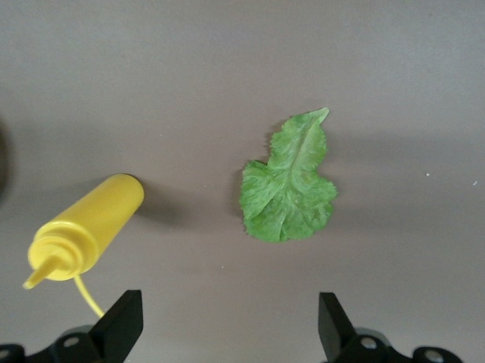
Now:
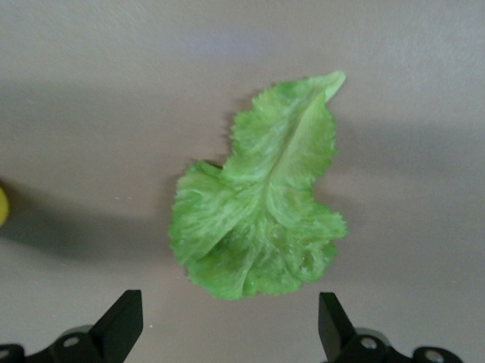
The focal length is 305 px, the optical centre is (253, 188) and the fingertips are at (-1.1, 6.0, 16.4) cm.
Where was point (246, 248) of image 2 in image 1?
[281, 209]
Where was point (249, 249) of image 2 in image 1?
[283, 209]
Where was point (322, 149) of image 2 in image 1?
[319, 149]
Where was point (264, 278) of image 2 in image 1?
[292, 228]
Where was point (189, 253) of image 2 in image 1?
[251, 212]
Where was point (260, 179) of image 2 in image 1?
[287, 168]
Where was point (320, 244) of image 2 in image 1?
[323, 204]
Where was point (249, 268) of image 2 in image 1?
[283, 221]
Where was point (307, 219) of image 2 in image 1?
[314, 187]
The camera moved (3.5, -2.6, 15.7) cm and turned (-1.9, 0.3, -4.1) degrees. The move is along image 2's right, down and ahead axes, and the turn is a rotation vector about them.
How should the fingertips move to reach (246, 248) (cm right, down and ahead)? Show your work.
In image 1: (281, 209)
Lens distortion: small
Corrected for the turn = (281, 209) rotated by (1.9, -0.3, 4.1) degrees = (278, 201)
Disparity in y = 201 - 248 = -47 px
Pixels from centre = 201 - 188 = 13 px
Depth = (focal length * move down - pixels from centre * move ahead) / disparity = (305 * (-2.6) - 13 * 15.7) / (-47) = (-793 - 204.1) / (-47) = -997.1 / (-47) = 21.2 cm
Right of the camera = (x - centre x) * depth / focal length = (246 - 253) * 21.2 / 305 = -0.5 cm
Down from the camera = (y - centre y) * depth / focal length = (248 - 188) * 21.2 / 305 = 4.2 cm
Offset = (right, down, depth) - fingertips = (-0.5, 4.2, 21.2) - (-1.1, 6.0, 16.4) = (0.6, -1.8, 4.8) cm
Between the fingers? no
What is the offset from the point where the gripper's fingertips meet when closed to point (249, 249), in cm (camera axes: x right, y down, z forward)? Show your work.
In image 1: (283, 209)
Lens distortion: small
Corrected for the turn = (283, 209) rotated by (1.9, -0.3, 4.1) degrees = (280, 201)
Disparity in y = 201 - 249 = -48 px
Pixels from centre = 201 - 188 = 13 px
Depth = (focal length * move down - pixels from centre * move ahead) / disparity = (305 * (-2.6) - 13 * 15.7) / (-48) = (-793 - 204.1) / (-48) = -997.1 / (-48) = 20.8 cm
Right of the camera = (x - centre x) * depth / focal length = (249 - 253) * 20.8 / 305 = -0.3 cm
Down from the camera = (y - centre y) * depth / focal length = (249 - 188) * 20.8 / 305 = 4.2 cm
Offset = (right, down, depth) - fingertips = (-0.3, 4.2, 20.8) - (-1.1, 6.0, 16.4) = (0.8, -1.8, 4.4) cm
Between the fingers? no
